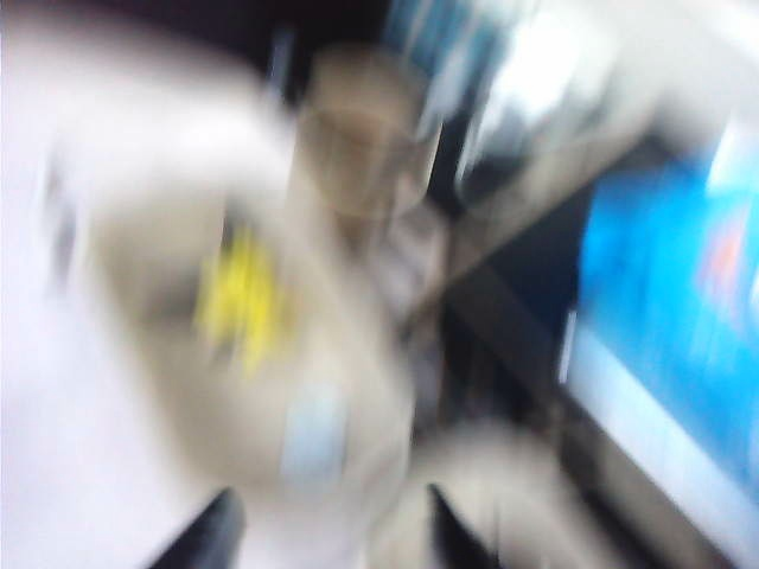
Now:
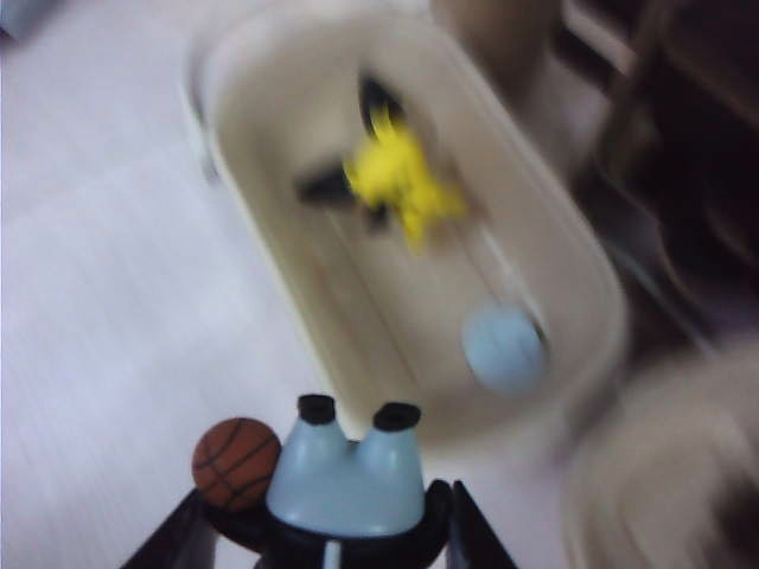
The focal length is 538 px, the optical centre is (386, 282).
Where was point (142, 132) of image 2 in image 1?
out of view
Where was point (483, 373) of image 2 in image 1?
[294, 446]
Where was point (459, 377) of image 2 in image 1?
[273, 448]
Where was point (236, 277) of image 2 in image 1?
[63, 341]
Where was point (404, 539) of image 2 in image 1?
moved
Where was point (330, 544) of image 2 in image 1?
out of view
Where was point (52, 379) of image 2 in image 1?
out of view
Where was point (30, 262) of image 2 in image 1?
out of view
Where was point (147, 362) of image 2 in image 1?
out of view
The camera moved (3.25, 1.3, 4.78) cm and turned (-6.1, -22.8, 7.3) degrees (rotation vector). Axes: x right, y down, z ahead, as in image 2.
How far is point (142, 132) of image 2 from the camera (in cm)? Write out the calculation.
Match in image 1: out of view, so can't triangulate
Estimated depth ≈ 29.0 cm
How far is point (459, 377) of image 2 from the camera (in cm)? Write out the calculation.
Match in image 1: (273, 448)
Lens distortion: small
Without the rotation = (273, 448) rotated by (6.1, 22.8, -7.3) degrees = (508, 386)
Parallax in x = 508 - 459 = 49 px
Pixels from centre = 508 - 386 = 122 px
Depth = (focal length × move right - pixels from centre × move ahead) / parallax = (538 × 3.25 - 122 × 4.78) / 49 = (1748.5 - 583.16) / 49 = 1165.34 / 49 = 23.8 cm
